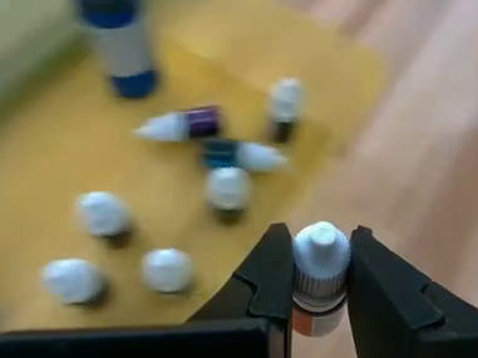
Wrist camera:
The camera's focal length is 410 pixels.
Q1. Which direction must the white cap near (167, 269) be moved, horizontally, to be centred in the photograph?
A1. right

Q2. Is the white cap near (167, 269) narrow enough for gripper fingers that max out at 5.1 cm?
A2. yes

